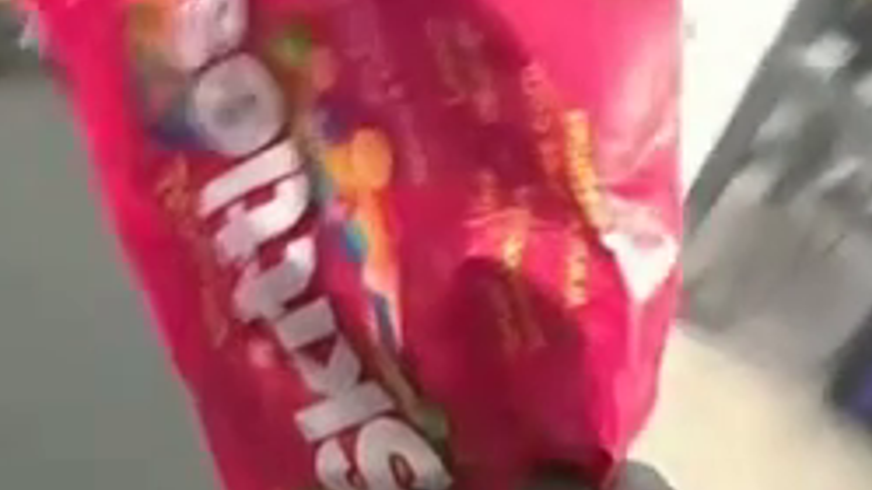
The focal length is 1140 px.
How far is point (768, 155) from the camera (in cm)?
296.4
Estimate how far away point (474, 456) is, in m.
0.115
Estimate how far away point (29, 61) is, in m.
0.694
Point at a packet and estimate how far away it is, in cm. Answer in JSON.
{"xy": [358, 22], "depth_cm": 11.0}
